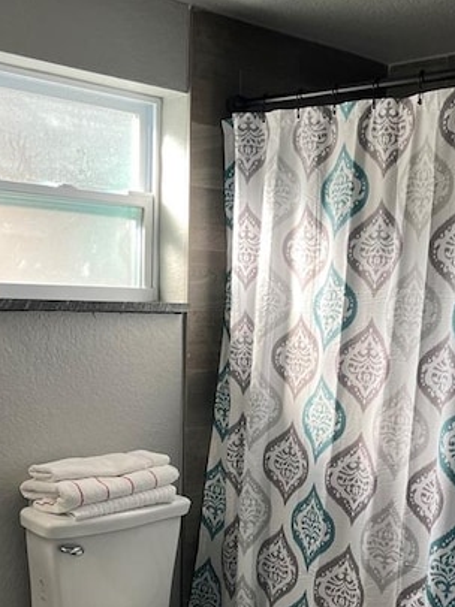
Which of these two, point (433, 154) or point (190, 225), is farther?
point (190, 225)

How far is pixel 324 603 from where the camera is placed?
105 inches

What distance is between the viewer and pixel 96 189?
9.83 feet

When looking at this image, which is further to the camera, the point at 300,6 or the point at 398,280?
the point at 300,6

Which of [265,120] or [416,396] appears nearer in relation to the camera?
[416,396]

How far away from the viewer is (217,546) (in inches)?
119

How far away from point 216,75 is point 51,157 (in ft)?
1.89

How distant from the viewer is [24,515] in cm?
260

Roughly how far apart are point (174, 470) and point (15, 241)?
78cm

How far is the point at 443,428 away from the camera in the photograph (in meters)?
2.35

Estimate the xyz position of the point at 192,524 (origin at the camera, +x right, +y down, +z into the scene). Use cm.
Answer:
(-11, 70, 307)

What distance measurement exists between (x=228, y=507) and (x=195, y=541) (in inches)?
7.5

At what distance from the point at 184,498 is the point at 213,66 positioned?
131 centimetres

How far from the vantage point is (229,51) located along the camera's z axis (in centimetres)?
312

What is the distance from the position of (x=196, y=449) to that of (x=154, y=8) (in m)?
1.31

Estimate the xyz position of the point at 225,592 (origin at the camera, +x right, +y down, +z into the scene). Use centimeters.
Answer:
(-1, 90, 299)

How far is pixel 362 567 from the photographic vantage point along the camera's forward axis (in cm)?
258

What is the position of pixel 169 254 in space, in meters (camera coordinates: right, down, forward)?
(-0.18, -0.15, 3.06)

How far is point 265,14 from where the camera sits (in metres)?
3.07

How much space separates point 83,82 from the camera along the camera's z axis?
292 centimetres

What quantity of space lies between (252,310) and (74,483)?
0.78 metres
